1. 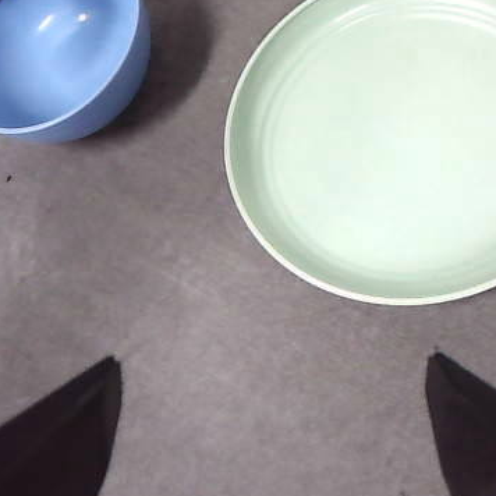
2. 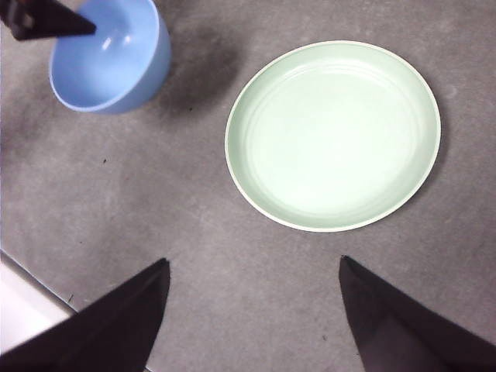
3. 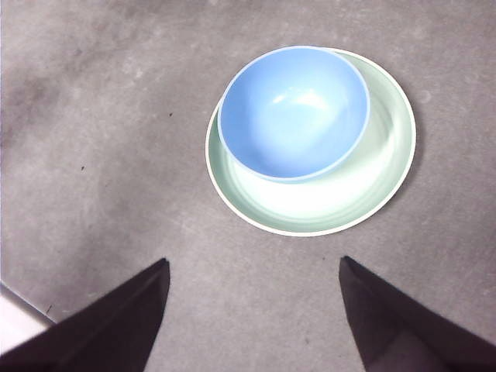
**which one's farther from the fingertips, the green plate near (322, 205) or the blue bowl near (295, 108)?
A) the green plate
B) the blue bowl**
B) the blue bowl

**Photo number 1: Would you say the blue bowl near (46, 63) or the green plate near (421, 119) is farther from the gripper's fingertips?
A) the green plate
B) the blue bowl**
B) the blue bowl

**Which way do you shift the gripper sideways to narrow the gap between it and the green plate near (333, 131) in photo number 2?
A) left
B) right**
B) right

